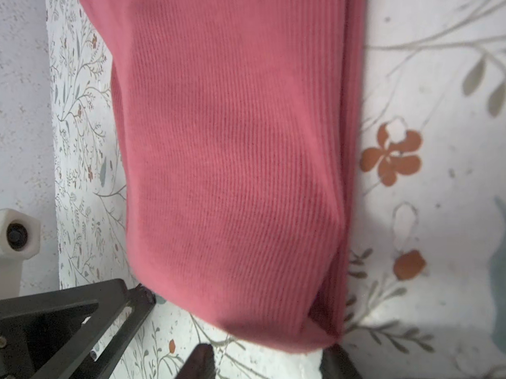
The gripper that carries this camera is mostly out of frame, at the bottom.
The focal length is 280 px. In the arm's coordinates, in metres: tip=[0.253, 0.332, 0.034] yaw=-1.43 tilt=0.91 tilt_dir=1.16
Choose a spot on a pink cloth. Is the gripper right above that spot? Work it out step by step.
Pink cloth: pixel (234, 37)
Going straight down, the gripper lands at: (271, 358)
Error right in the image ≈ -0.013 m
Error up in the image ≈ 0.103 m
Image right, in the arm's axes = (cos(yaw), sin(yaw)) = (cos(-1.43), sin(-1.43)) = (0.140, -0.990)
Image up, in the arm's axes = (-sin(yaw), cos(yaw)) = (0.990, 0.140)
Move = error right × image right + error up × image up = -0.013 × (0.140, -0.990) + 0.103 × (0.990, 0.140) = (0.100, 0.027) m
New position = tip + move = (0.253, 0.332) + (0.100, 0.027) = (0.353, 0.359) m
Distance to move = √(0.100² + 0.027²) = 0.104 m
Lined up (within 0.02 m)? 0.104 ≥ 0.02, so no
